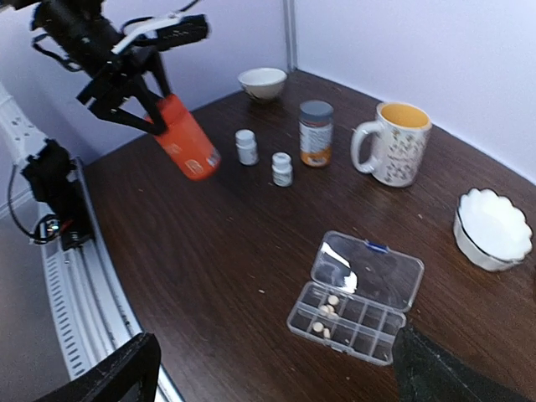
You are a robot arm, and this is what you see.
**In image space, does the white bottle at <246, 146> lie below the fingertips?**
Nope

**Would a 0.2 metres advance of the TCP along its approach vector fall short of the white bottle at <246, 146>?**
Yep

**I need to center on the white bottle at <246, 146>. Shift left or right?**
left

